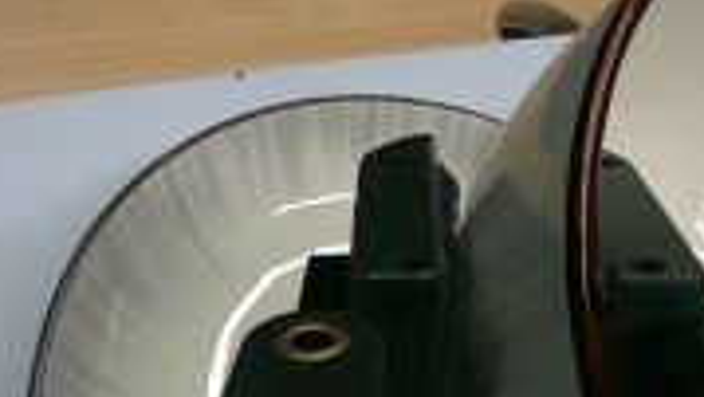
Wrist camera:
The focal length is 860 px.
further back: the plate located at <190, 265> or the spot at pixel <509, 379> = plate located at <190, 265>
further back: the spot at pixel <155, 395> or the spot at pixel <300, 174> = spot at pixel <300, 174>
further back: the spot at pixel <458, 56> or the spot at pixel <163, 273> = spot at pixel <458, 56>
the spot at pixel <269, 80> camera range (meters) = 0.27
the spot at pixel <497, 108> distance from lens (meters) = 0.29
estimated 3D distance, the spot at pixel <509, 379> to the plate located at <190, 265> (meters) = 0.13
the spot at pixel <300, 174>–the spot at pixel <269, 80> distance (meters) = 0.05
